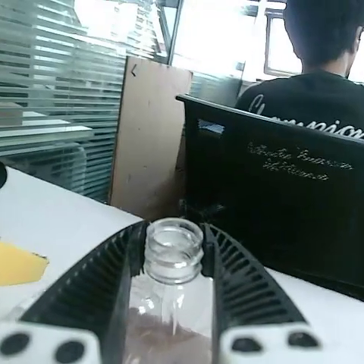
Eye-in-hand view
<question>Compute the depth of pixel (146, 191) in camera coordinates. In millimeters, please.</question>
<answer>1205 millimeters</answer>
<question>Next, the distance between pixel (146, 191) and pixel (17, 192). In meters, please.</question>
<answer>0.561 meters</answer>
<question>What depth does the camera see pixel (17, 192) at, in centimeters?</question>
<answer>68.2 centimeters</answer>
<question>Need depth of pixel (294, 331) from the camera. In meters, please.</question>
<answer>0.079 meters</answer>
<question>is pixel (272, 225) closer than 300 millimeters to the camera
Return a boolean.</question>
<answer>False</answer>
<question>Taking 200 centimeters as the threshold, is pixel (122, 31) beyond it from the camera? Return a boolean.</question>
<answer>False</answer>
